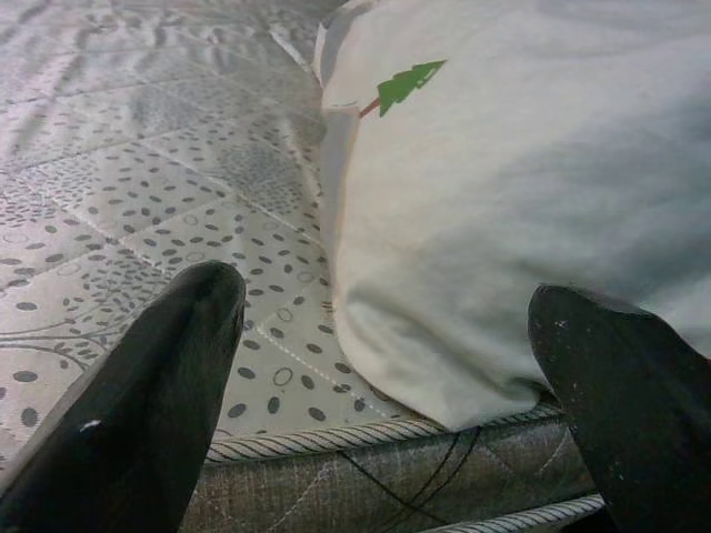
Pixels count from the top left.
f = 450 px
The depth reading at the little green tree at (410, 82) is twenty-six centimetres.
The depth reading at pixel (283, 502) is nineteen centimetres.
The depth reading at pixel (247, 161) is thirty-eight centimetres.
